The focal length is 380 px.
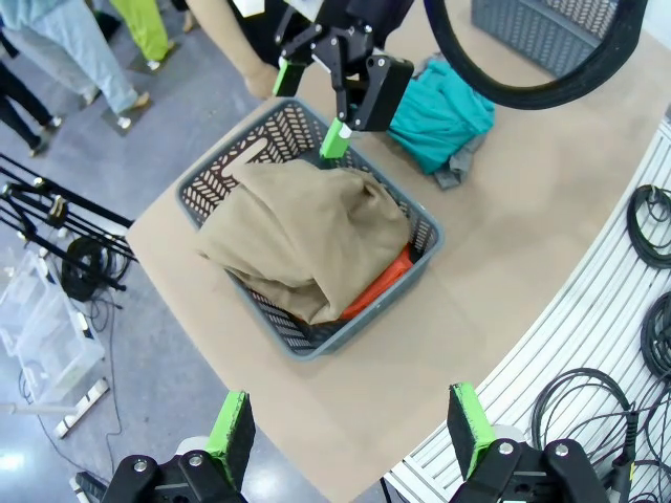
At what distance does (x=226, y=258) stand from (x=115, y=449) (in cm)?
160.9

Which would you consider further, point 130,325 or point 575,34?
point 130,325

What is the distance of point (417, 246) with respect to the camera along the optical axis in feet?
1.700

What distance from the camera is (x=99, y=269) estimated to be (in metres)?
1.613

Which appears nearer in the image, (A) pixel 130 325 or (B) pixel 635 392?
(B) pixel 635 392

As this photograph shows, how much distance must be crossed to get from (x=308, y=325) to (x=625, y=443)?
0.590 m

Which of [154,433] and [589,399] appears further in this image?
[154,433]

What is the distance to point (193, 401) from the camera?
1446 mm

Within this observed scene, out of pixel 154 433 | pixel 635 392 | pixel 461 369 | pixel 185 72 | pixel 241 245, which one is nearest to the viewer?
pixel 241 245

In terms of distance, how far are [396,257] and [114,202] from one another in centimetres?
183.6

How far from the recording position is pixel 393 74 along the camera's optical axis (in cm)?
24.2

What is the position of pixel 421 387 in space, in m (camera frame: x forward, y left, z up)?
(0.495, -0.111, -0.160)

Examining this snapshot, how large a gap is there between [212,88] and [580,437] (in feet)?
7.054

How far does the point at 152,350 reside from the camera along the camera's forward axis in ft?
4.999

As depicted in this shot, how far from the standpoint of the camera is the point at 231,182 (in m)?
0.550

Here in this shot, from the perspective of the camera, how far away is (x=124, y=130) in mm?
1873

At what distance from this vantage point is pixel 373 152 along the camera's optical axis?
1.947 feet

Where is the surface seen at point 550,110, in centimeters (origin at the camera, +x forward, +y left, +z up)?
(56.5, -37.6, 28.6)

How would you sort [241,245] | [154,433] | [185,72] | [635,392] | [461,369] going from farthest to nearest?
[185,72]
[154,433]
[635,392]
[461,369]
[241,245]

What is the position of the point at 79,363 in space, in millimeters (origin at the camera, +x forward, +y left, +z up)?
(1412, 1200, -426)

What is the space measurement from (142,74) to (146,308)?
1.539 metres

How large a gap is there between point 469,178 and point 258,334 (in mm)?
402

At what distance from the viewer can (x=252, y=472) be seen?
4.463 ft
